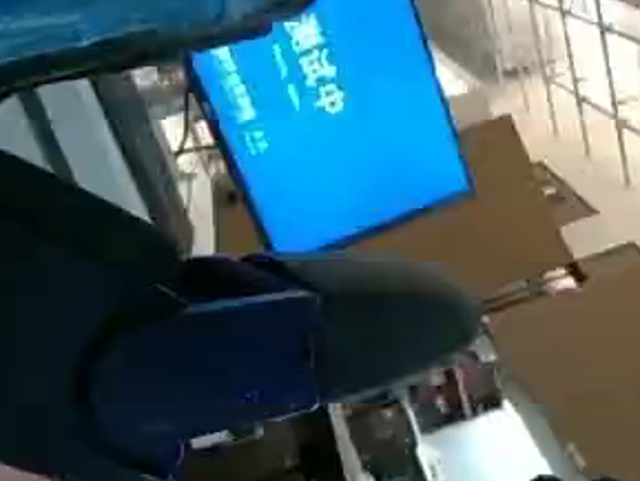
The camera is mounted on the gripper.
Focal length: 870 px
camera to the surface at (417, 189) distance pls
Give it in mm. 1380 mm
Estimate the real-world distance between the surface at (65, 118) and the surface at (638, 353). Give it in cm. 235.9 cm
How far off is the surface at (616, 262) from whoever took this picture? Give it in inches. 176.3 in
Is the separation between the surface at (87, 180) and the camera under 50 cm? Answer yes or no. no
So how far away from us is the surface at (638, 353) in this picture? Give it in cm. 290.2 cm
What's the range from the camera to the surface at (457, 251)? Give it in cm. 449.1 cm
